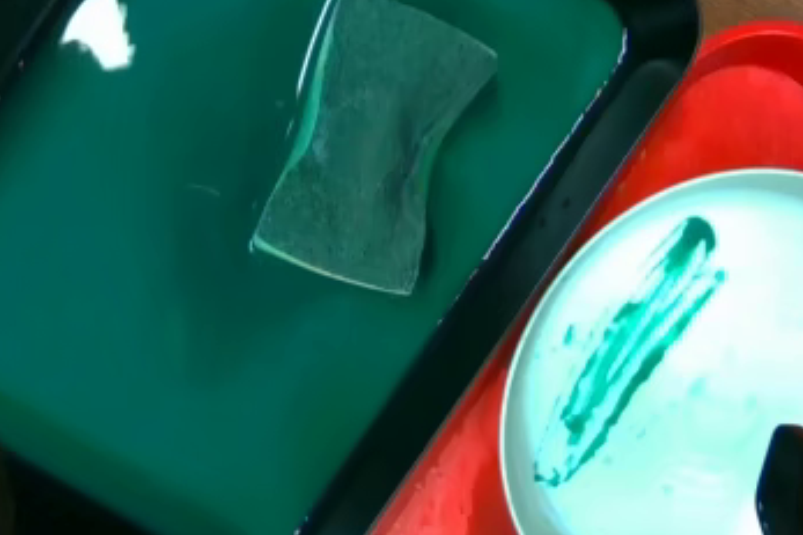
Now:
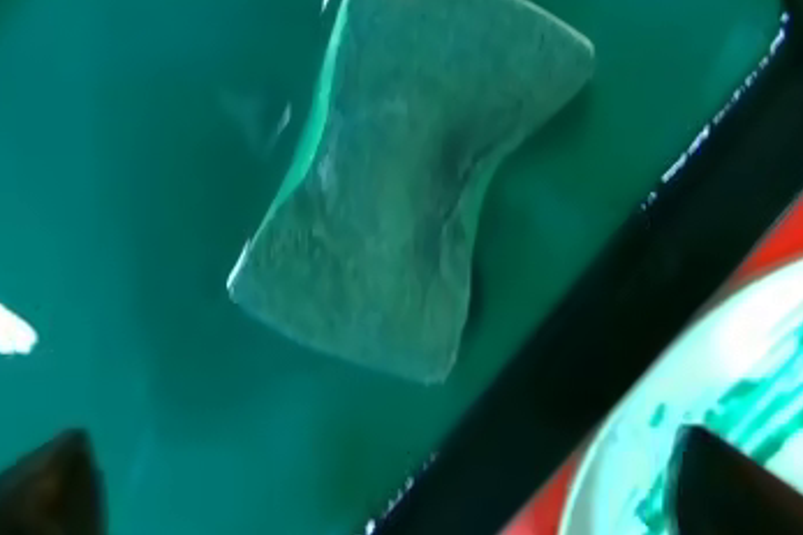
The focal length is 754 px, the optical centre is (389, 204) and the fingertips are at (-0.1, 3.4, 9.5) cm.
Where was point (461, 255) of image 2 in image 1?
[417, 202]
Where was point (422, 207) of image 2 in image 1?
[387, 164]
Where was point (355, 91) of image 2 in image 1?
[338, 88]
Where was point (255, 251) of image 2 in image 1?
[273, 203]
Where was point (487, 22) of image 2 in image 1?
[423, 36]
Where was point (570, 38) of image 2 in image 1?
[478, 46]
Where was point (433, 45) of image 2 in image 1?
[390, 52]
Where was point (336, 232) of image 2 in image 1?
[329, 189]
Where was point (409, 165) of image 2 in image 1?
[377, 135]
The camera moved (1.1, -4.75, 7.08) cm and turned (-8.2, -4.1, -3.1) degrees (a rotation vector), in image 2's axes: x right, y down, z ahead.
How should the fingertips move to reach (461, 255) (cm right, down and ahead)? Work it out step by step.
In image 1: (417, 202)
Lens distortion: small
Corrected for the turn = (417, 202) rotated by (8.2, 4.1, 3.1) degrees = (475, 96)
Disparity in y = 96 - 255 = -159 px
Pixels from centre = 96 - 204 = -108 px
Depth = (focal length * move down - pixels from centre * move ahead) / disparity = (754 * (-4.75) - (-108) * 7.08) / (-159) = (-3581.5 - (-764.64)) / (-159) = -2816.86 / (-159) = 17.7 cm
Right of the camera = (x - centre x) * depth / focal length = (461 - 389) * 17.7 / 754 = 1.7 cm
Down from the camera = (y - centre y) * depth / focal length = (255 - 204) * 17.7 / 754 = 1.2 cm
From the fingertips = (right, down, depth) - fingertips = (1.7, 1.2, 17.7) - (-0.1, 3.4, 9.5) = (1.8, -2.2, 8.2) cm
Is that point where the fingertips would close? no
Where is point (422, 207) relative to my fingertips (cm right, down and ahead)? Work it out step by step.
In image 1: (387, 164)
Lens distortion: small
Corrected for the turn = (387, 164) rotated by (8.2, 4.1, 3.1) degrees = (447, 55)
Disparity in y = 55 - 207 = -152 px
Pixels from centre = 55 - 204 = -149 px
Depth = (focal length * move down - pixels from centre * move ahead) / disparity = (754 * (-4.75) - (-149) * 7.08) / (-152) = (-3581.5 - (-1054.92)) / (-152) = -2526.58 / (-152) = 16.6 cm
Right of the camera = (x - centre x) * depth / focal length = (422 - 389) * 16.6 / 754 = 0.7 cm
Down from the camera = (y - centre y) * depth / focal length = (207 - 204) * 16.6 / 754 = 0.1 cm
From the fingertips = (right, down, depth) - fingertips = (0.7, 0.1, 16.6) - (-0.1, 3.4, 9.5) = (0.8, -3.3, 7.1) cm
Is that point where the fingertips would close? no
